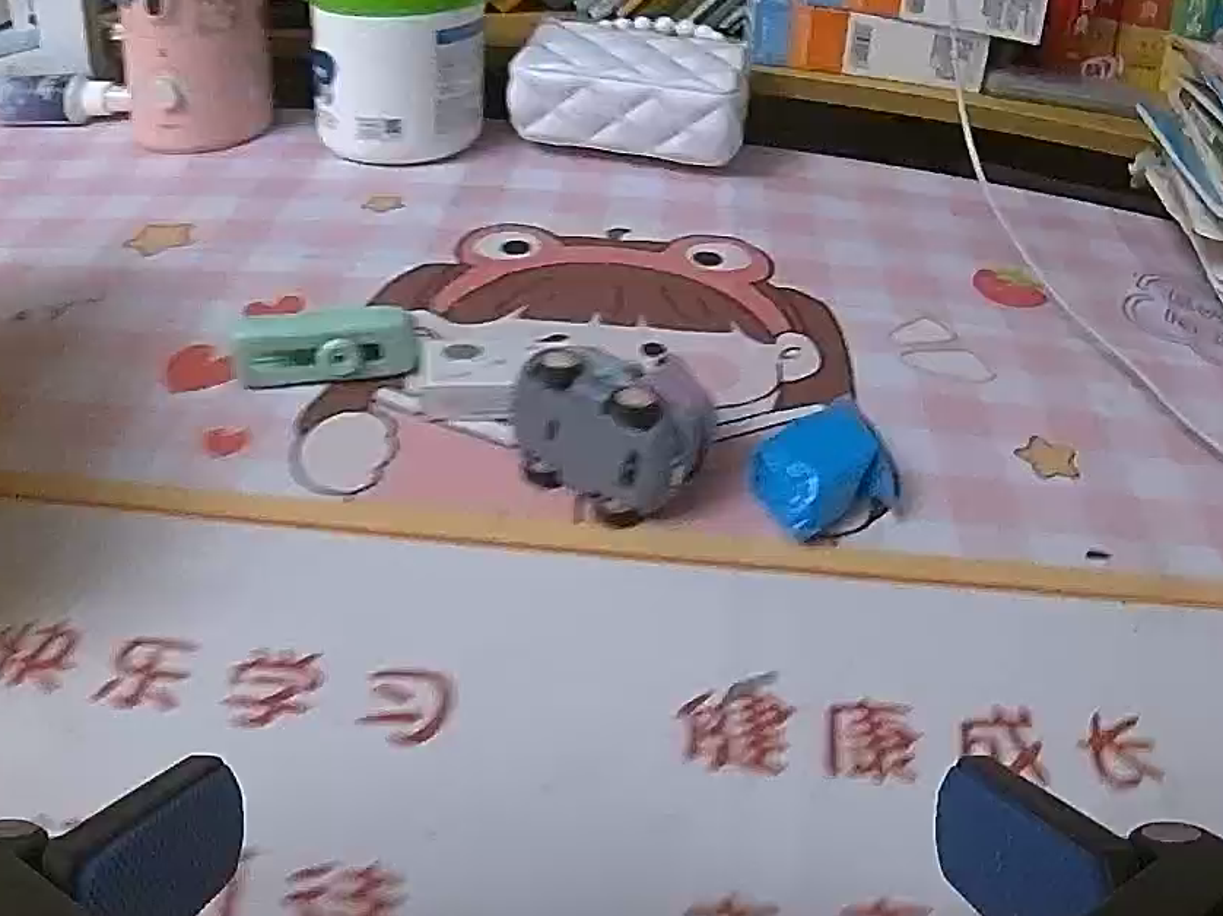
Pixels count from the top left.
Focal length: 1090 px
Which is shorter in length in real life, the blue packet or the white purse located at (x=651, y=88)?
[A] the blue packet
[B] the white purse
A
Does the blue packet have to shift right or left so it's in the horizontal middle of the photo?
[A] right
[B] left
B
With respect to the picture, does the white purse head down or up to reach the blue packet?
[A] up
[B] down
B
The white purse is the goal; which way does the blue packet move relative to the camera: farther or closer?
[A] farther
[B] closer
A
